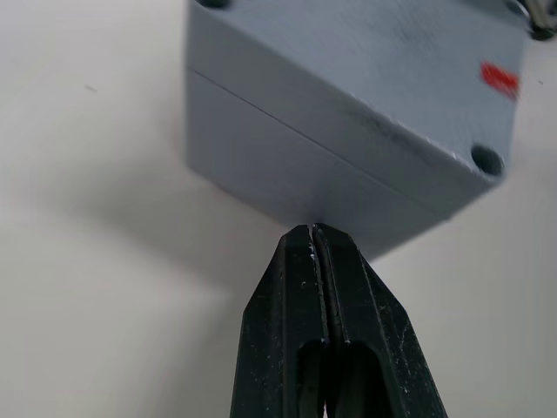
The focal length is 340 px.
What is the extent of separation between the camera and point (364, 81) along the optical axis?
65 millimetres

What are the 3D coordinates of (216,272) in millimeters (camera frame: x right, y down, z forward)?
(-18, 19, 103)

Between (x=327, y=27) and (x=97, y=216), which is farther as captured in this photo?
(x=97, y=216)

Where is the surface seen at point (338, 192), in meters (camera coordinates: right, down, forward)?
(0.014, -0.003, 0.081)

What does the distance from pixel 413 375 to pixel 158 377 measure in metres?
0.064

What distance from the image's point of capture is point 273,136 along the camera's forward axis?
0.076 meters

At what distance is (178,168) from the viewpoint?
0.111m

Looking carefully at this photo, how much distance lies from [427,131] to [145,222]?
81mm

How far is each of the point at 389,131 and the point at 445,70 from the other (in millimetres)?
24

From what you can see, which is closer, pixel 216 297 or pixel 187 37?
pixel 187 37

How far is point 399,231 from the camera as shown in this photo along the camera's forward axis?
8.3 cm

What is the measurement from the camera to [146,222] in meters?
0.104

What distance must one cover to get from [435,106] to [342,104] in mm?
20

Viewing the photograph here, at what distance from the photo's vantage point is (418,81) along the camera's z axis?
7.0cm

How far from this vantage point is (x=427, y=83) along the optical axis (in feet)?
0.233

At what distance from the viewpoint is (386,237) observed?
8.7 centimetres

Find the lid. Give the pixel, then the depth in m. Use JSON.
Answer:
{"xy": [366, 78], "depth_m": 0.066}
